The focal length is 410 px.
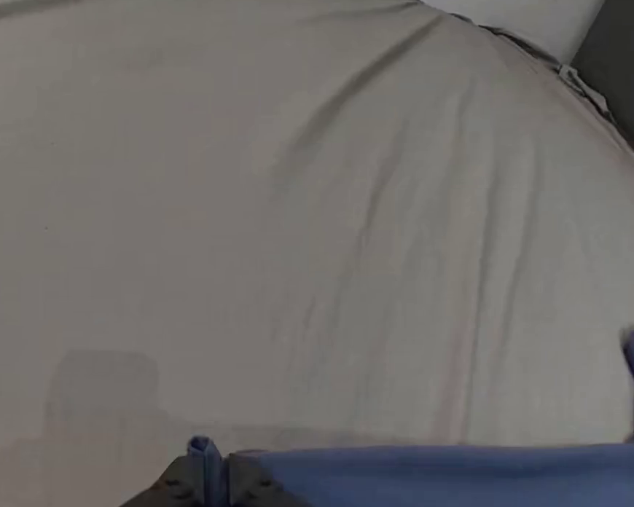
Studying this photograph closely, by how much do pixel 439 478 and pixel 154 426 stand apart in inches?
5.77

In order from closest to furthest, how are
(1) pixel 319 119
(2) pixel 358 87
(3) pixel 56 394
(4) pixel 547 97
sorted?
(3) pixel 56 394 → (1) pixel 319 119 → (2) pixel 358 87 → (4) pixel 547 97

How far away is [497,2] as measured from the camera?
1032mm

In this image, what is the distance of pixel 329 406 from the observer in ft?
0.67

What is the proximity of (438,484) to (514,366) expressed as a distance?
0.12m

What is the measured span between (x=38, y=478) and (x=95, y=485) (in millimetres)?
26

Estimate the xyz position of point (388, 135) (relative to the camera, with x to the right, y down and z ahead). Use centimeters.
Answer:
(7.3, -11.5, 39.8)

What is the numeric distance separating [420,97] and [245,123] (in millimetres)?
261

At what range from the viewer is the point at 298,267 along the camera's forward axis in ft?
0.83

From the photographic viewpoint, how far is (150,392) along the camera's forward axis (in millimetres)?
175

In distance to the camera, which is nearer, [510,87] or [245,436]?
[245,436]

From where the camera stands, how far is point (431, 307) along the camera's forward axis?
27.4 cm

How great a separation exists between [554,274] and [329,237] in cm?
23.8

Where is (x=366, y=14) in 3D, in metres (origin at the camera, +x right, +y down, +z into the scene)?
(0.110, -0.432, 0.684)

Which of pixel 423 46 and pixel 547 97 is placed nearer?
pixel 423 46

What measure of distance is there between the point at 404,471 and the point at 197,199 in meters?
0.20

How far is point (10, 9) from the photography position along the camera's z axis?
0.37 meters

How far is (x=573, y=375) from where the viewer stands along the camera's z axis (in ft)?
0.96

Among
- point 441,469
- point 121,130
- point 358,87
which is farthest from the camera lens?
point 358,87

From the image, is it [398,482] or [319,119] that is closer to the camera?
[398,482]

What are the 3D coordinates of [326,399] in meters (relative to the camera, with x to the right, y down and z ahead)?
(0.007, 0.075, 0.206)

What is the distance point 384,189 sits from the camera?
0.34 metres

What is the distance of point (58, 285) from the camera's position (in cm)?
18.9
